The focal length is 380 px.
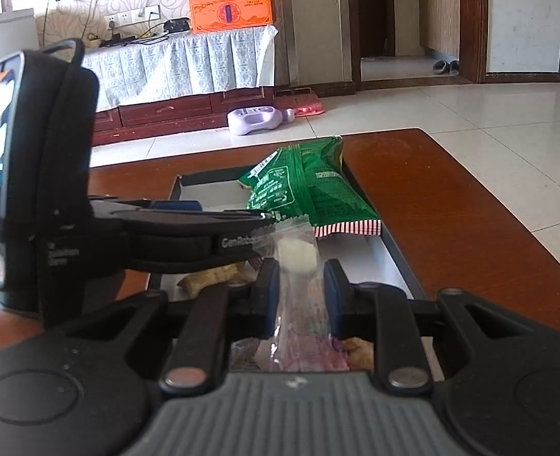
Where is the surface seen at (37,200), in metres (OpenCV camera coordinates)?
(-0.078, -0.006, 0.104)

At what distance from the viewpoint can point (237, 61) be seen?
1746mm

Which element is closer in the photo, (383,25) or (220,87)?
(220,87)

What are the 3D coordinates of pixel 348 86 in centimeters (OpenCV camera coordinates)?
(43.4, -89.6, 228.8)

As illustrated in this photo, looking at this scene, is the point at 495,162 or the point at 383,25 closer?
the point at 495,162

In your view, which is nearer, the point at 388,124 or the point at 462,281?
the point at 462,281

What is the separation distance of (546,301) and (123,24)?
2.413m

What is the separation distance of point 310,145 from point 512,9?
9.293ft

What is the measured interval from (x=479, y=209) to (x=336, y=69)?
6.941 feet

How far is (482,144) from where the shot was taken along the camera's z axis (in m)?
1.535

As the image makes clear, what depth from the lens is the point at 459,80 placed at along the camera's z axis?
2.473 meters

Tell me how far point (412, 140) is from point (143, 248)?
46.3 cm

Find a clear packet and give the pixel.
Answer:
[294,270]

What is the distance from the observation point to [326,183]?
29.9 cm

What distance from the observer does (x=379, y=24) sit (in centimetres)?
325.1

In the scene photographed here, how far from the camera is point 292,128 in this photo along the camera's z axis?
1.872m

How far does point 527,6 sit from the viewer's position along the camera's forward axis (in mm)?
2050

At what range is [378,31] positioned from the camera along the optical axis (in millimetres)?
3290
